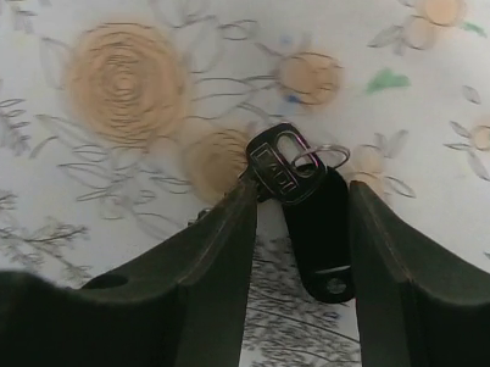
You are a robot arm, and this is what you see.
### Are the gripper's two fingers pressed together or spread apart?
The two fingers are spread apart.

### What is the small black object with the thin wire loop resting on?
A pale, floral-patterned surface

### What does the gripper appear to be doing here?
Reaching for or handling a small black object

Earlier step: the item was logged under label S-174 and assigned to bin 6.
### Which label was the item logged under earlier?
S-174

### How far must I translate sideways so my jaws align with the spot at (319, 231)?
right: 0.6 cm

